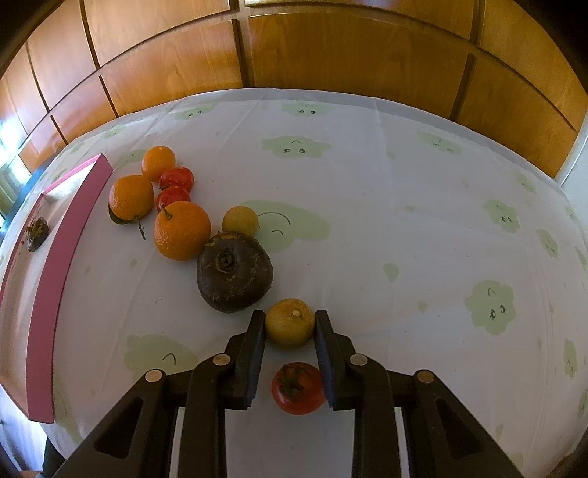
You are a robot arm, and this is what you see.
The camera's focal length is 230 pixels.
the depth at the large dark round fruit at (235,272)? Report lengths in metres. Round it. ~0.11 m.
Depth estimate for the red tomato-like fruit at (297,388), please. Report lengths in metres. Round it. ~0.09 m.
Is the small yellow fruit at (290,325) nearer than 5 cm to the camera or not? Nope.
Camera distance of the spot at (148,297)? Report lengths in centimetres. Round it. ~13 cm.
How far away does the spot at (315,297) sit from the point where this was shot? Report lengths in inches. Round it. ~5 in.
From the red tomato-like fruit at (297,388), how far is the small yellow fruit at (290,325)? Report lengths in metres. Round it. ~0.03 m.
